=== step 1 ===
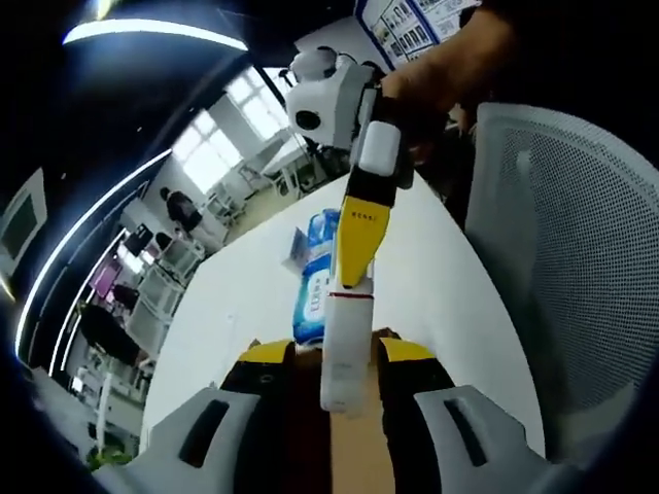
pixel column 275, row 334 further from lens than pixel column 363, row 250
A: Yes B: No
A
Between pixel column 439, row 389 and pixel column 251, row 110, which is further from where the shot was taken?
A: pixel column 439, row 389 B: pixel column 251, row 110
B
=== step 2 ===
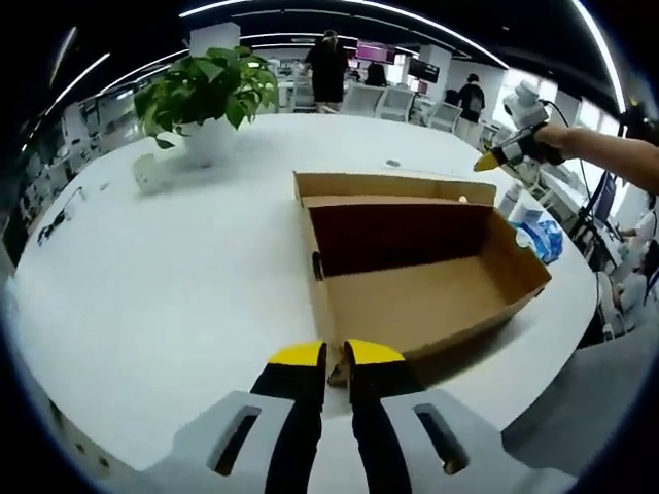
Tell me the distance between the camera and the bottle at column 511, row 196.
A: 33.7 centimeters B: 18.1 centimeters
A
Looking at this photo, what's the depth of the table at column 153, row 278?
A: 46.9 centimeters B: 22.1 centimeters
B
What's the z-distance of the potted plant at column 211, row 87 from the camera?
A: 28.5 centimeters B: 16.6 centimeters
A
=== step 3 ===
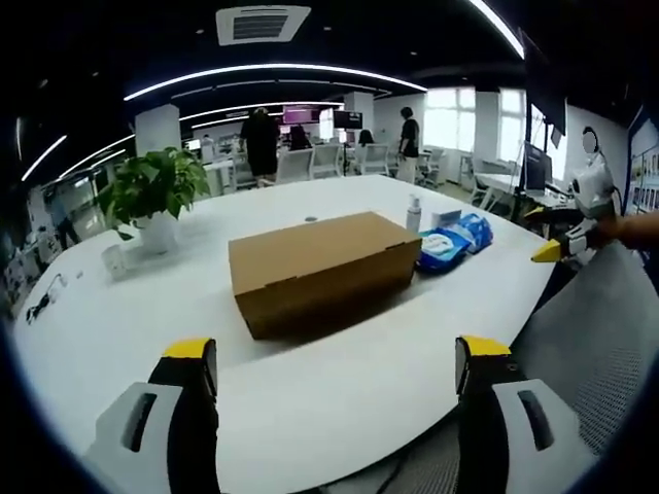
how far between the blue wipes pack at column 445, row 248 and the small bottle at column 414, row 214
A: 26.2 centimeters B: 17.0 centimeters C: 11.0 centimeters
C
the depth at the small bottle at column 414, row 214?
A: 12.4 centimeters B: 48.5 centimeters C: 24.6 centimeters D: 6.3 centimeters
B
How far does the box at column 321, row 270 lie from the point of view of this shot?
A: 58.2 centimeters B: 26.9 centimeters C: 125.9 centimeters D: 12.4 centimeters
B
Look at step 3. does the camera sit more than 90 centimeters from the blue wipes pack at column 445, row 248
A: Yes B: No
B
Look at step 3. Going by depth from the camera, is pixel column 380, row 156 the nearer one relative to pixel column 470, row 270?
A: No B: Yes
A
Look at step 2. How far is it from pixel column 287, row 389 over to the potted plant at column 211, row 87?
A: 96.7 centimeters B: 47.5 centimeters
B
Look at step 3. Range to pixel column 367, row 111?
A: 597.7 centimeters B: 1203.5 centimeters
A
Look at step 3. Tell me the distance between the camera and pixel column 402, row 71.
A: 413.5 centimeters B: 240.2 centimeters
A
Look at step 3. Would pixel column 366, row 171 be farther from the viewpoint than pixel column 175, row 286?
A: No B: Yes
B
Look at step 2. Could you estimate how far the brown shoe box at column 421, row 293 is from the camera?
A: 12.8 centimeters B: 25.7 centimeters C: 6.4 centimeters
B
